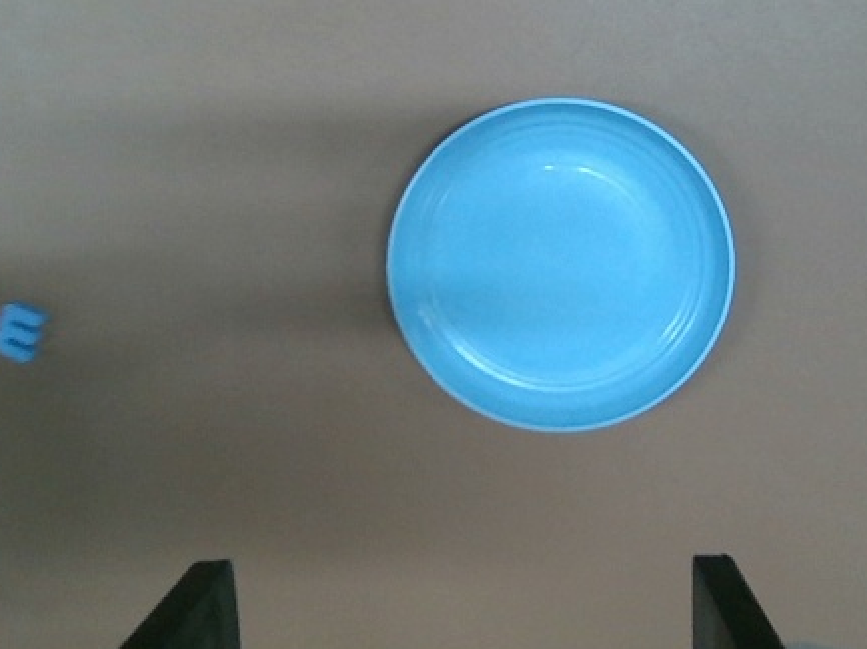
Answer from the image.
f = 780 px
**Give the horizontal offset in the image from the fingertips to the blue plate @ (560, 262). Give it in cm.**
Right 4 centimetres.

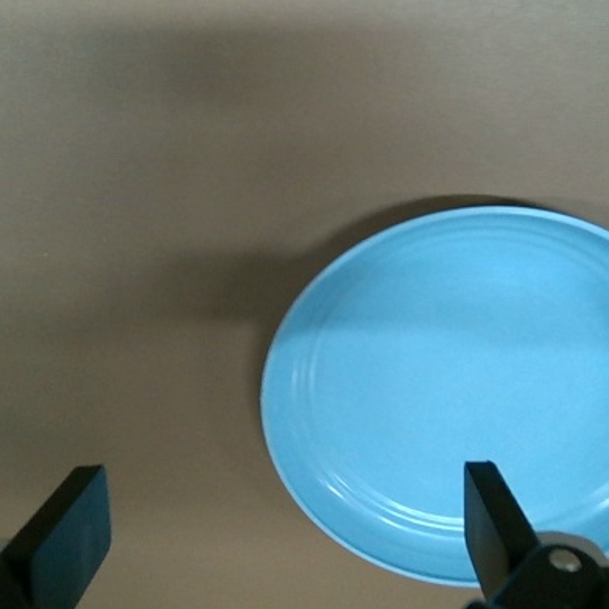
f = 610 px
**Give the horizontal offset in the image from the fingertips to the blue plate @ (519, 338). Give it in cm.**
Right 10 centimetres.

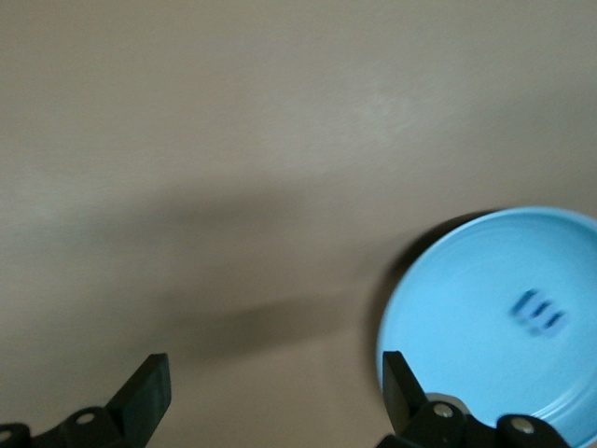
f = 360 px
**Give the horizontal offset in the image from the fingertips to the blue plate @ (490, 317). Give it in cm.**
Right 15 centimetres.

